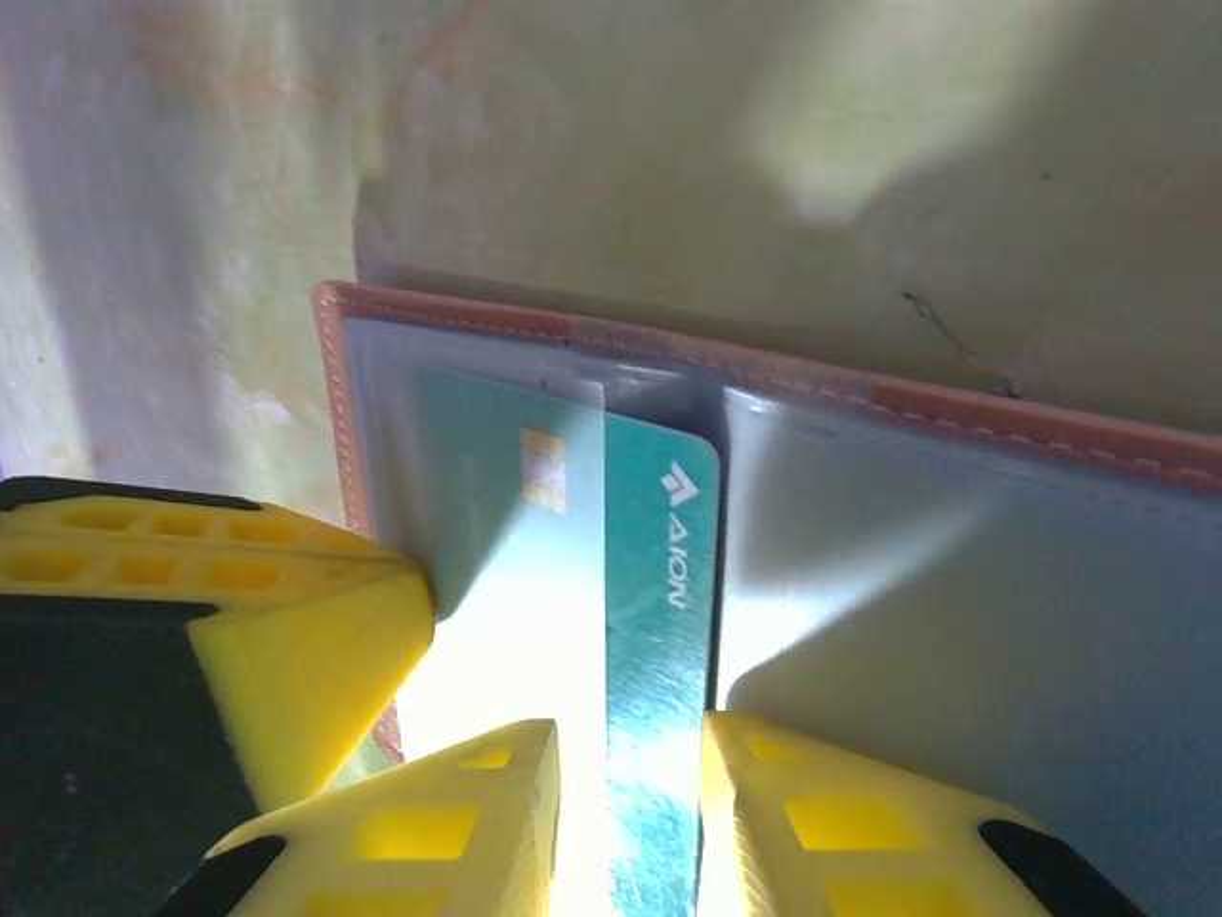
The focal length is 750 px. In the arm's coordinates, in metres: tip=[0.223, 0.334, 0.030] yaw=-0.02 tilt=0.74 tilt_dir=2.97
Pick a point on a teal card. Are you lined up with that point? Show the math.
Teal card: at (665, 574)
Where the gripper would land if lowered straight down: (684, 708)
Offset right in the image ≈ -0.003 m
Offset up in the image ≈ 0.019 m
Image right, in the arm's axes = (cos(yaw), sin(yaw)) = (cos(-0.02), sin(-0.02)) = (1.000, -0.020)
Image up, in the arm's axes = (-sin(yaw), cos(yaw)) = (0.020, 1.000)
Move = offset right * image right + offset up * image up = -0.003 * (1.000, -0.020) + 0.019 * (0.020, 1.000) = (-0.003, 0.019) m
New position = tip + move = (0.223, 0.334) + (-0.003, 0.019) = (0.220, 0.353) m
Distance to move = sqrt((-0.003)^2 + 0.019^2) = 0.019 m
Lined up (within 0.02 m)? 0.019 < 0.02, so yes
